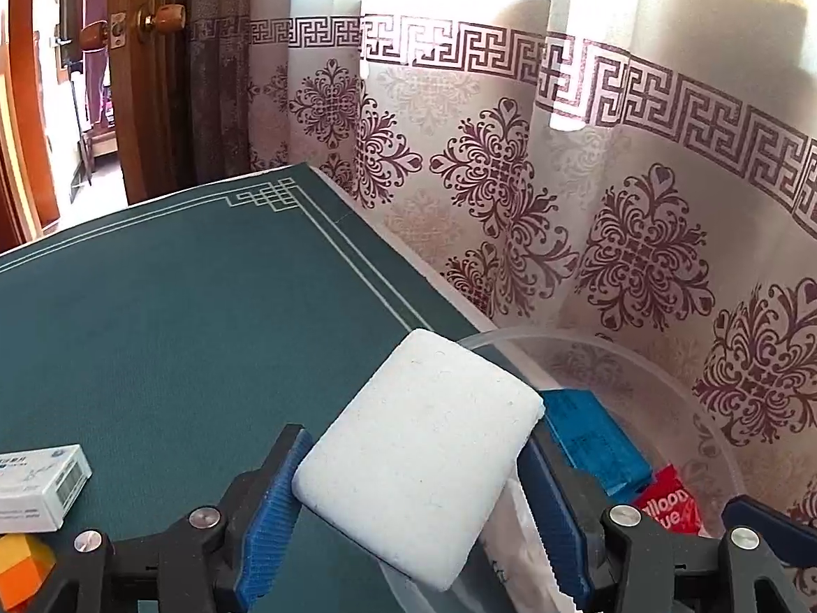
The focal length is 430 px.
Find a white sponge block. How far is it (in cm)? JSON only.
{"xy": [414, 463], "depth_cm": 9.6}
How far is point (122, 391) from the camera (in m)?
0.233
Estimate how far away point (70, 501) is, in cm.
15.2
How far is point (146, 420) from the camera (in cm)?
22.2
